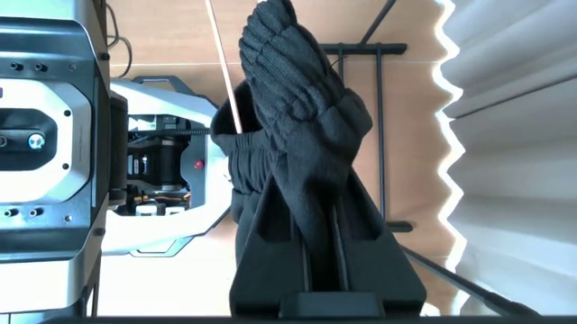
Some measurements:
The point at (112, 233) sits 89.3 cm from the camera.
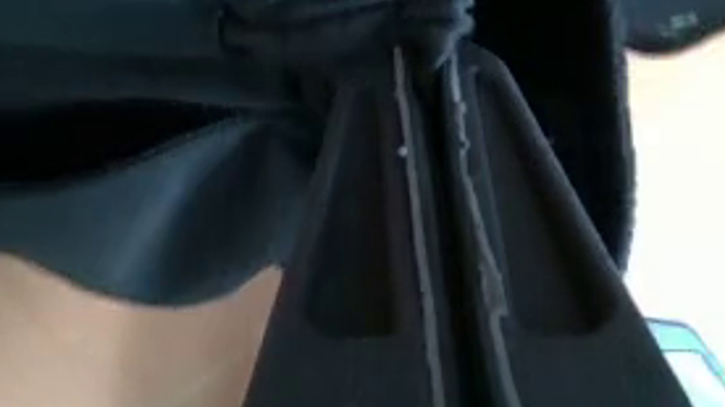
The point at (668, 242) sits 124.1 cm from the camera.
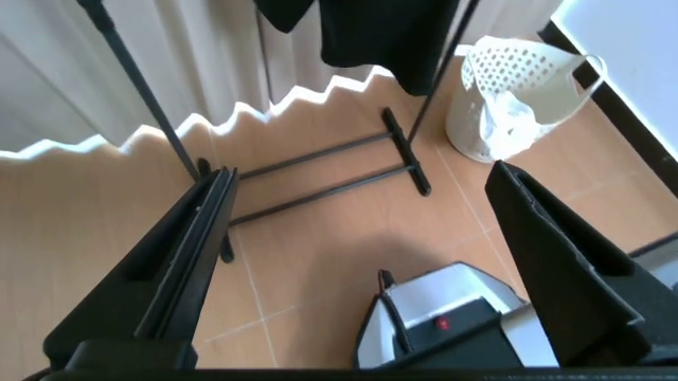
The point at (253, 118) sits 144.8 cm from the camera.
